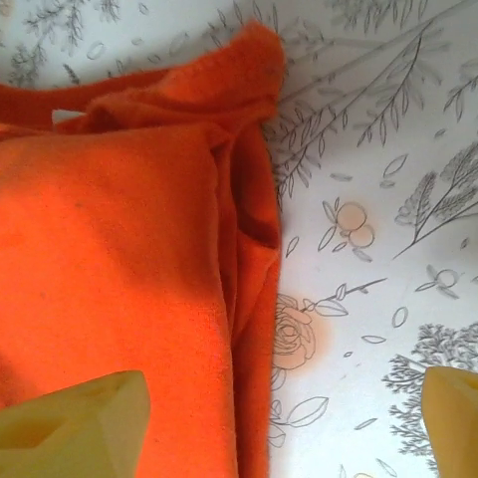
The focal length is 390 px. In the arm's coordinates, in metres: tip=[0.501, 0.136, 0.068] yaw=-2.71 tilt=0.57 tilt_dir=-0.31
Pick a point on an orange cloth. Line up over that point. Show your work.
Orange cloth: at (119, 231)
Where the gripper would land: (344, 329)
Offset right in the image ≈ -0.053 m
Offset up in the image ≈ 0.038 m
Image right, in the arm's axes = (cos(yaw), sin(yaw)) = (cos(-2.71), sin(-2.71)) = (-0.908, -0.418)
Image up, in the arm's axes = (-sin(yaw), cos(yaw)) = (0.418, -0.908)
Move = offset right * image right + offset up * image up = -0.053 * (-0.908, -0.418) + 0.038 * (0.418, -0.908) = (0.064, -0.012) m
Goal = tip + move = (0.501, 0.136) + (0.064, -0.012) = (0.565, 0.124) m
Distance to move = sqrt(0.064^2 + (-0.012)^2) = 0.065 m
Lined up before the move (within 0.02 m)? 0.065 >= 0.02, so no
